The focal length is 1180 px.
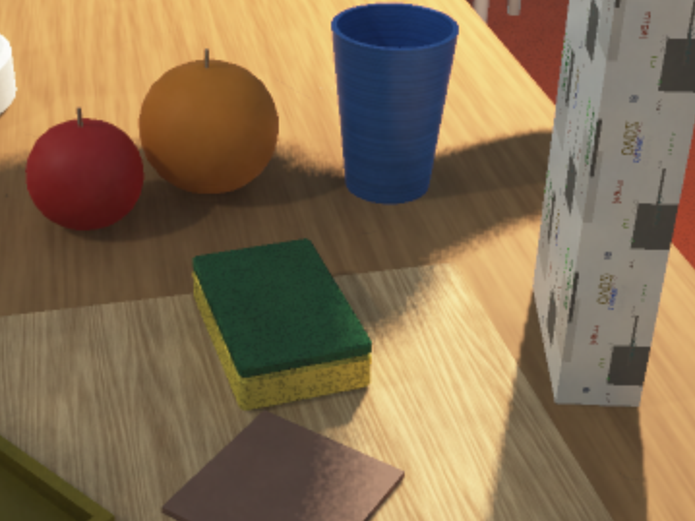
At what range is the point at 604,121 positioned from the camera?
434 mm

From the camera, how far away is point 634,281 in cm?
47.2

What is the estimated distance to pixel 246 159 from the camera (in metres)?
0.619

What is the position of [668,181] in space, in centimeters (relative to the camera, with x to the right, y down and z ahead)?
(12.2, -3.0, 44.7)

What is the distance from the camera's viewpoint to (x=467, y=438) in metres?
0.486

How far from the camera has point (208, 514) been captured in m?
0.442

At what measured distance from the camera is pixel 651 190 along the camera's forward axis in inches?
17.69

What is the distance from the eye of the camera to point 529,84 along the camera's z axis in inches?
31.00

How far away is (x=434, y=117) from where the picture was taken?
624 mm

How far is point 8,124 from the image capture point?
716 mm
